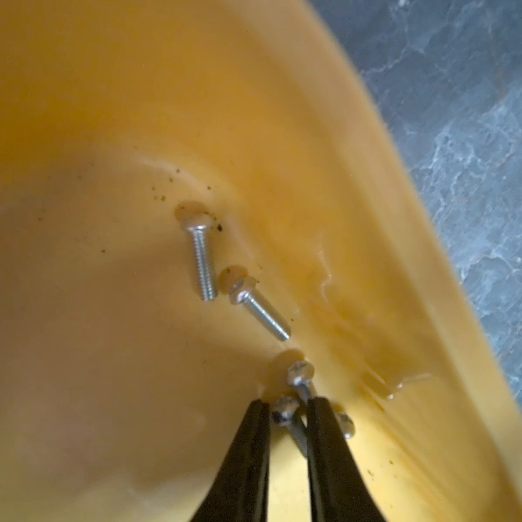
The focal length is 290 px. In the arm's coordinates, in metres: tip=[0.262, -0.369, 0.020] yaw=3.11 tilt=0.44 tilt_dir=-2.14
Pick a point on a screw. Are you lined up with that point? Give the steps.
Screw: at (284, 409)
Going straight down, the gripper lands at: (281, 420)
Error right in the image ≈ 0.002 m
Error up in the image ≈ 0.003 m
Image right, in the arm's axes = (cos(yaw), sin(yaw)) = (cos(3.11), sin(3.11)) = (-1.000, 0.032)
Image up, in the arm's axes = (-sin(yaw), cos(yaw)) = (-0.032, -1.000)
Move = error right × image right + error up × image up = 0.002 × (-1.000, 0.032) + 0.003 × (-0.032, -1.000) = (-0.002, -0.003) m
Target = tip + move = (0.262, -0.369) + (-0.002, -0.003) = (0.260, -0.372) m
Length of the move = √((-0.002)² + (-0.003)²) = 0.004 m
Lined up (within 0.02 m)? 0.004 < 0.02, so yes
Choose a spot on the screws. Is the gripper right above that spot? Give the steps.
Screws: at (201, 262)
Going straight down, the gripper lands at: (281, 420)
Error right in the image ≈ -0.024 m
Error up in the image ≈ 0.049 m
Image right, in the arm's axes = (cos(yaw), sin(yaw)) = (cos(3.11), sin(3.11)) = (-1.000, 0.032)
Image up, in the arm's axes = (-sin(yaw), cos(yaw)) = (-0.032, -1.000)
Move = error right × image right + error up × image up = -0.024 × (-1.000, 0.032) + 0.049 × (-0.032, -1.000) = (0.022, -0.050) m
Target = tip + move = (0.262, -0.369) + (0.022, -0.050) = (0.284, -0.419) m
Length of the move = √(0.022² + (-0.050)²) = 0.055 m
Lined up (within 0.02 m)? 0.055 ≥ 0.02, so no
